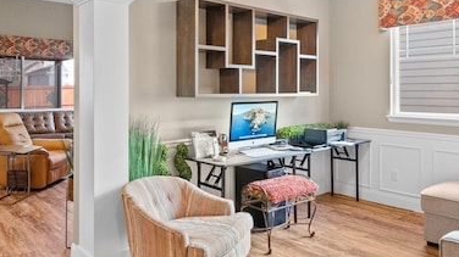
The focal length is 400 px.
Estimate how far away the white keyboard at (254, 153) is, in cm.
387.7
